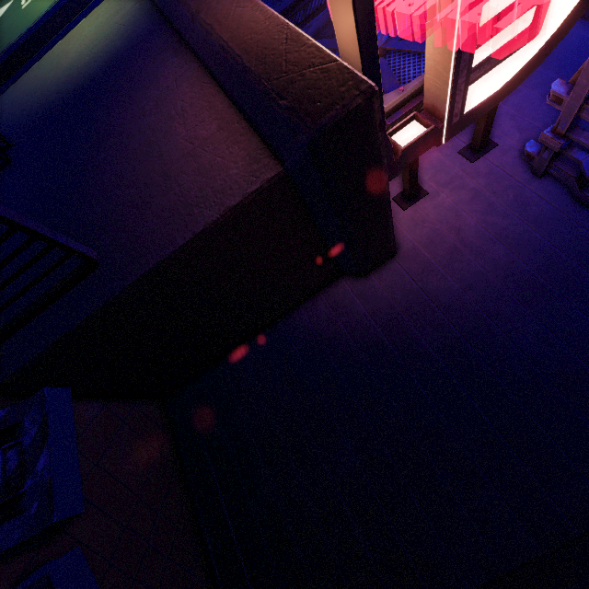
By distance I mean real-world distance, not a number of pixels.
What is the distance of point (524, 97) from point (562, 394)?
18.1 feet

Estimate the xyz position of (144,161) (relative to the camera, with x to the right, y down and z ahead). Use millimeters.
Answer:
(-2162, -1910, 4230)

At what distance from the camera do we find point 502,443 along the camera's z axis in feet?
13.6

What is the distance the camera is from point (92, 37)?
21.7 feet

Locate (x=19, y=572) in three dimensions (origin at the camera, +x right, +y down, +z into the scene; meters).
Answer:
(-2.89, 2.93, 3.10)

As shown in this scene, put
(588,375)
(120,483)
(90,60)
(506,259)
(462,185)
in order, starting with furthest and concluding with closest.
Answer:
(90,60) > (462,185) > (506,259) > (120,483) > (588,375)

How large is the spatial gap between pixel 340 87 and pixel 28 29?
720cm

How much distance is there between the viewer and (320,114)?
9.00 feet

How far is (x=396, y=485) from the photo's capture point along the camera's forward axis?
4414 millimetres

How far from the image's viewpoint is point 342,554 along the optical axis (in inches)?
172

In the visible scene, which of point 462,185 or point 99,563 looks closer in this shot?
point 99,563

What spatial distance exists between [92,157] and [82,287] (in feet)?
8.00

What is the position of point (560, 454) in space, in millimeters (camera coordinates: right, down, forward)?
(3522, 2111, 3893)

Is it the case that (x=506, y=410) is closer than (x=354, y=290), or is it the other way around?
(x=506, y=410)

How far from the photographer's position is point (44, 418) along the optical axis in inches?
133

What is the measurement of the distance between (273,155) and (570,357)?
4.90 metres

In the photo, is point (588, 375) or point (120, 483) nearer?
point (588, 375)

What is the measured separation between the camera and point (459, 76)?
378 centimetres

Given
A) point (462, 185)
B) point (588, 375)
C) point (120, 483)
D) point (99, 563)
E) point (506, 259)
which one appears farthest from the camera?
point (462, 185)

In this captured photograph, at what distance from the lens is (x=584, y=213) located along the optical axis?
15.4ft

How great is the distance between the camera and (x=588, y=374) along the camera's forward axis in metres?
4.05

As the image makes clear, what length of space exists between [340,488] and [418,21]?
9.46 m

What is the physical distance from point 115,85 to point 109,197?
276 cm
